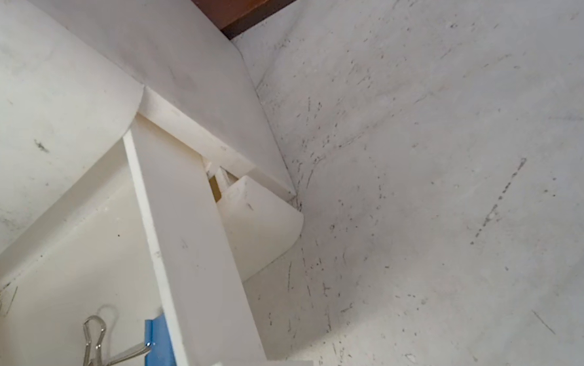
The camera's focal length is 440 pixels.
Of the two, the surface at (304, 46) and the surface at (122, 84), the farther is the surface at (304, 46).
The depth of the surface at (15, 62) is 0.166 m.
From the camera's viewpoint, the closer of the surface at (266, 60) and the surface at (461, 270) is the surface at (461, 270).
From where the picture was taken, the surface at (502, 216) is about 0.265 m away.
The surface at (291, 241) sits 0.321 m from the camera.
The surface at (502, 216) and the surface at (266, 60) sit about 0.233 m from each other.
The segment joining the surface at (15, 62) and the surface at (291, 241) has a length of 0.204 m.
